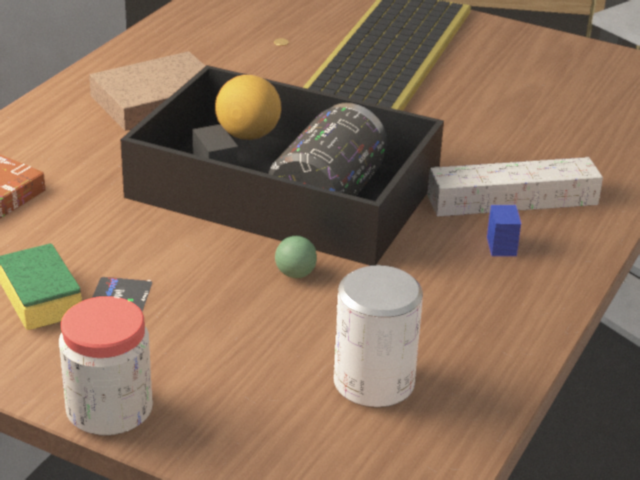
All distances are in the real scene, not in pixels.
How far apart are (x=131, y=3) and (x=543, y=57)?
2.52m

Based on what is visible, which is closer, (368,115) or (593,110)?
(368,115)

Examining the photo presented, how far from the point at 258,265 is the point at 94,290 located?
0.558ft

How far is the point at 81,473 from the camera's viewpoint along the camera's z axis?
2414 millimetres

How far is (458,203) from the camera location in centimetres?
146.1

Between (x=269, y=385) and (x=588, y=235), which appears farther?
(x=588, y=235)

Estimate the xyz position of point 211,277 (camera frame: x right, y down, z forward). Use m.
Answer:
(-0.111, 0.038, 1.358)

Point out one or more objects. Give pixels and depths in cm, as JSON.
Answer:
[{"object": "can", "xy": [377, 335], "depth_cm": 114.9}, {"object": "keyboard", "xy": [390, 51], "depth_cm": 176.7}]

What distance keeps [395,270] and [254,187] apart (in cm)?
26.0

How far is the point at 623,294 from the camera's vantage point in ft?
9.51

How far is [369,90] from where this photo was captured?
1.67 m

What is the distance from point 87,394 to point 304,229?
353mm

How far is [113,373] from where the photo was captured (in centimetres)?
111.5

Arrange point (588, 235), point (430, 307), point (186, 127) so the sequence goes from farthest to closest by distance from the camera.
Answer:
point (186, 127) → point (588, 235) → point (430, 307)

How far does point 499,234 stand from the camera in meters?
1.39

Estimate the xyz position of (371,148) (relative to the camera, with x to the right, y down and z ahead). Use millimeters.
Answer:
(56, -100, 1451)

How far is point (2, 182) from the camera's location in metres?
1.45

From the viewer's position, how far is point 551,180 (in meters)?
1.47
